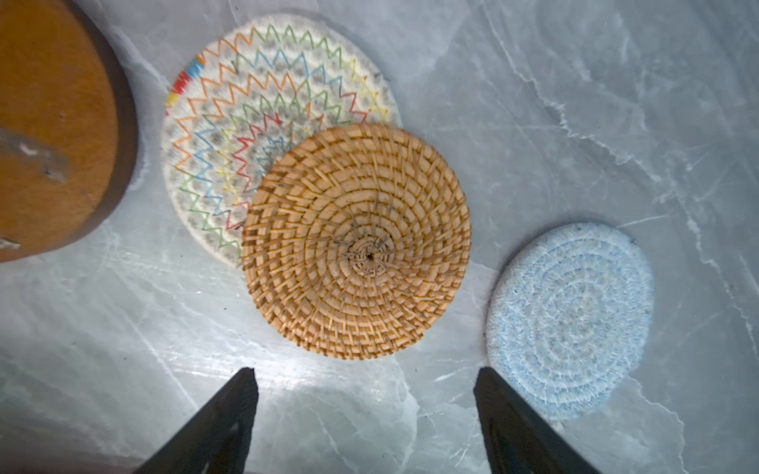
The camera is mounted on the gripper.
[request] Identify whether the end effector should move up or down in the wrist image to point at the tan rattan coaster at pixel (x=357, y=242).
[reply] up
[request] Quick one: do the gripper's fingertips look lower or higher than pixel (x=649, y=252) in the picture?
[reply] lower
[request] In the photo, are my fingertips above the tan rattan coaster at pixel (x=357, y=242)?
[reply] no
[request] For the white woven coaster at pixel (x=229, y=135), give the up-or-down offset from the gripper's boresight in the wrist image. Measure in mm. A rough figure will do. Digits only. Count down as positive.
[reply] -70
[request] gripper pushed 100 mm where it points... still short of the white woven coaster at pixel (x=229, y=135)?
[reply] no
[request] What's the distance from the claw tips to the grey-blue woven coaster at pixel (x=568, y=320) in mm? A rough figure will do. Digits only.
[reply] 126
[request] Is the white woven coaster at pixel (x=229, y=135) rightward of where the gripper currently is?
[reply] no
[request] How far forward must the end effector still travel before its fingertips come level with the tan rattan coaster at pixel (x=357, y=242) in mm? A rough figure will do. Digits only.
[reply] 45
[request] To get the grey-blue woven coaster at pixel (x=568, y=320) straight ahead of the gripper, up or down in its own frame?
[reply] down
